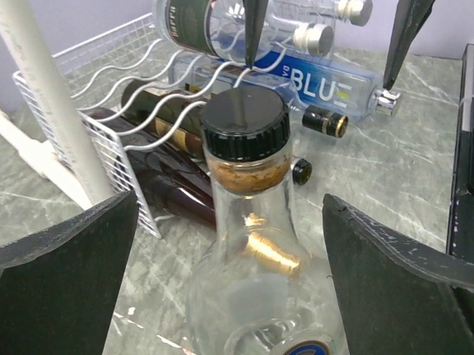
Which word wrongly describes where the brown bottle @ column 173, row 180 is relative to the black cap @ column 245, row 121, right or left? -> Right.
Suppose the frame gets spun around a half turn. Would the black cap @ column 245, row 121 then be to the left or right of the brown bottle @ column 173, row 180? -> Left.
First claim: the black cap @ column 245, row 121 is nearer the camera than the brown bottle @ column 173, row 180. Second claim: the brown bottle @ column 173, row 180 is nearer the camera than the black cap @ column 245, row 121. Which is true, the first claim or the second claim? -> The first claim.
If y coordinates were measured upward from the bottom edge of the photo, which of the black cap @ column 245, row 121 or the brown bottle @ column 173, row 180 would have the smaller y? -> The brown bottle.
